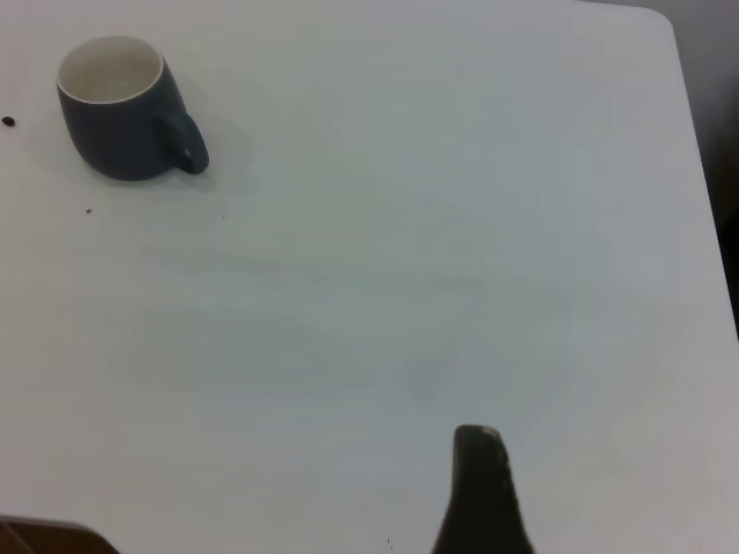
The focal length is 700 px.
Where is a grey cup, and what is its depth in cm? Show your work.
Location: (117, 121)
Edges: (73, 140), (178, 90)
Size in the image = √((178 - 73)² + (140 - 90)²) = 116 px
Actual size ≈ 9.3 cm
Distance from the camera = focal length · actual size / size in the image = 700 · 9.3 / 116 = 56.1 cm
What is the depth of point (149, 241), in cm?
56.9
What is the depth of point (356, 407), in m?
0.499
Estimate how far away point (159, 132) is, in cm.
55.4
